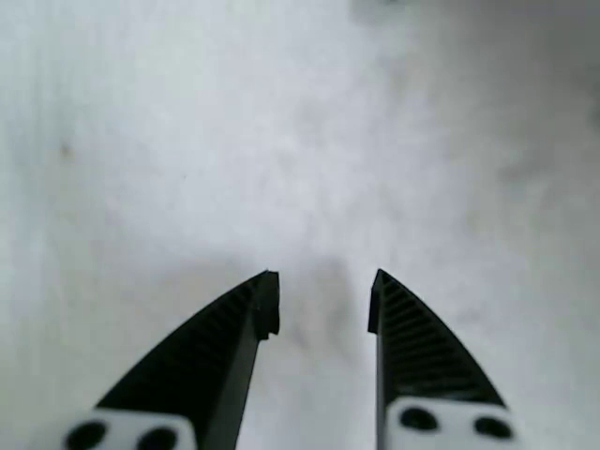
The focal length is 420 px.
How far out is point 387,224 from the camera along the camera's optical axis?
0.142 meters

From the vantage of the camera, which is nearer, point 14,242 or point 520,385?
point 520,385

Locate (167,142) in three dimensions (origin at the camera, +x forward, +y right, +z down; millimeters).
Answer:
(155, -49, -30)

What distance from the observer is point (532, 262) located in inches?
5.34

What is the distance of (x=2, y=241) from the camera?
6.22 inches

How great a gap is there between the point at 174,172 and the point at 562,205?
5.17 inches

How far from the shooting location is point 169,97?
0.514 ft

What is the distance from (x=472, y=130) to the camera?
0.143 m

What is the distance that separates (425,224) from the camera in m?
0.141

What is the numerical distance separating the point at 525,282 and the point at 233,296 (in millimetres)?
92

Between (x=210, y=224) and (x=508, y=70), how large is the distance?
0.376 feet

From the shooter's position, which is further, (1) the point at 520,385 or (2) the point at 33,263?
(2) the point at 33,263

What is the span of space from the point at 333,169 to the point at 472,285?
6.0 cm

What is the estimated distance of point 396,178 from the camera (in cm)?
14.4

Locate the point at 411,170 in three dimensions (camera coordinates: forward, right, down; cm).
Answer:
(14.4, 3.8, -1.8)

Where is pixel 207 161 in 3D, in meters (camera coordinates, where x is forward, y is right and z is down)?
(0.152, -0.033, -0.023)

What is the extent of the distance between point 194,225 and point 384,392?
0.092 metres

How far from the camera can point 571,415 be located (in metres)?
0.129

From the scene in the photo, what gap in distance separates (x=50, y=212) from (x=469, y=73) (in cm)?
15.8

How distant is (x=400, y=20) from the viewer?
15.1cm
